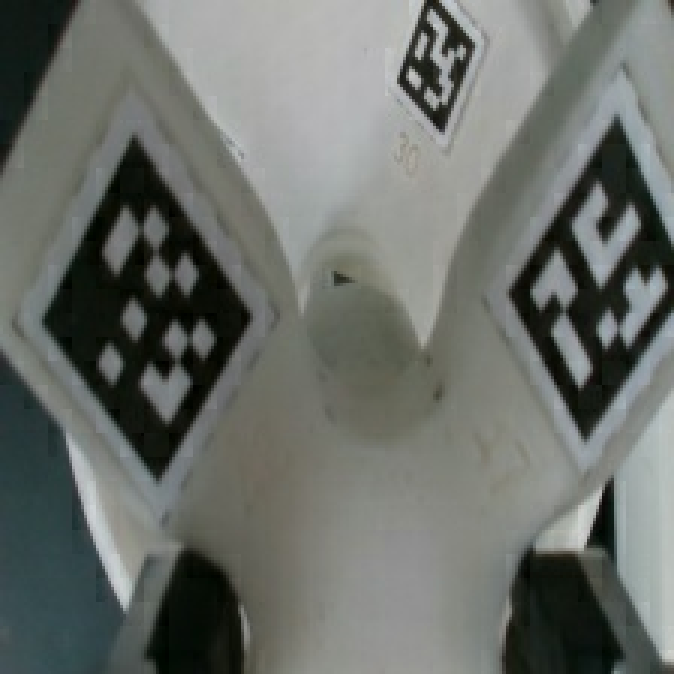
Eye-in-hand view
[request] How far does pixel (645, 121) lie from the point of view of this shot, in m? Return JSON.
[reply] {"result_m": 0.058}
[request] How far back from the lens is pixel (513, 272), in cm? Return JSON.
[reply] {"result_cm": 6.2}
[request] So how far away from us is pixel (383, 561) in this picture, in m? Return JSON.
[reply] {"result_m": 0.073}
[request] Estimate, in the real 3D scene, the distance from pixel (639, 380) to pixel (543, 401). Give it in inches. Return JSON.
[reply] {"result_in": 0.5}
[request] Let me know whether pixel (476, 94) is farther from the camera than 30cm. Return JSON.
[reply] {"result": false}
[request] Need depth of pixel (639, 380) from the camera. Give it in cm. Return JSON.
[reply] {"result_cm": 6.6}
